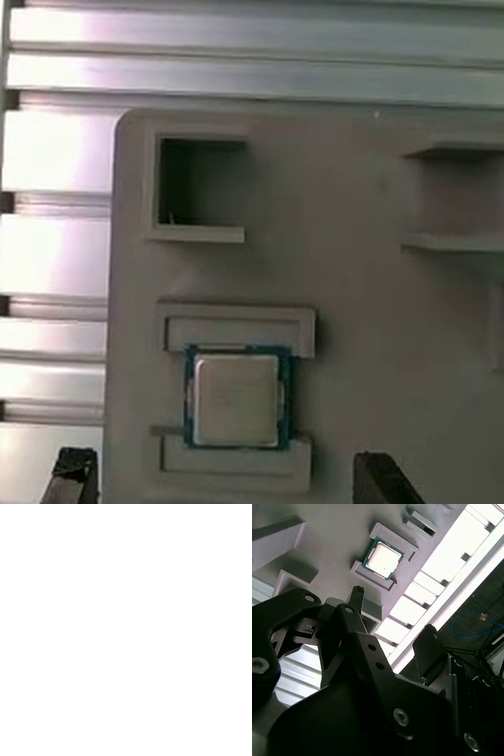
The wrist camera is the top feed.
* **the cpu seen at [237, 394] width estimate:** 3.8 centimetres
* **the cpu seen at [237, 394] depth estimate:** 26.4 centimetres
